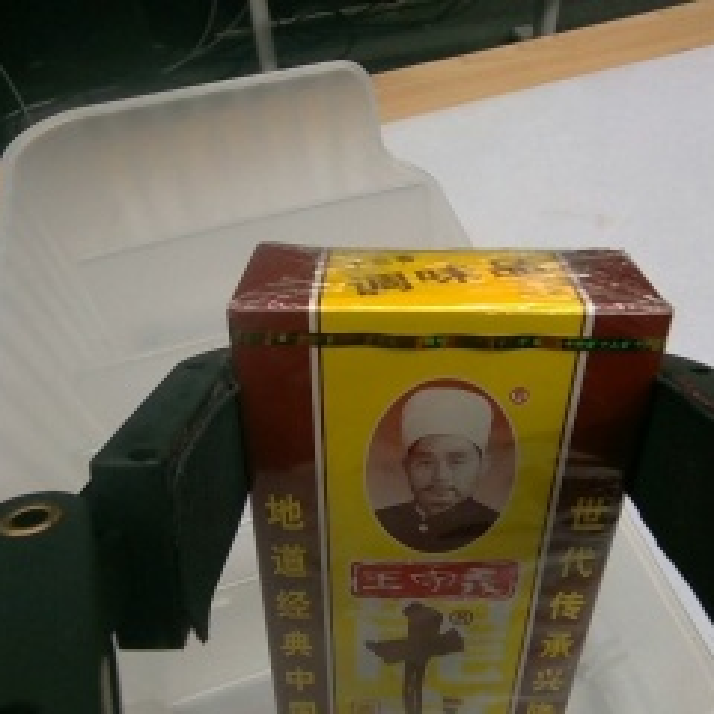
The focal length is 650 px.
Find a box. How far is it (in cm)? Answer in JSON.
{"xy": [447, 367], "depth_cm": 8.6}
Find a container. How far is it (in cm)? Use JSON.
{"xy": [153, 182], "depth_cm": 23.5}
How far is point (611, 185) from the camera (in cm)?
32.3
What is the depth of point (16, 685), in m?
0.047
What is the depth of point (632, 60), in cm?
43.0
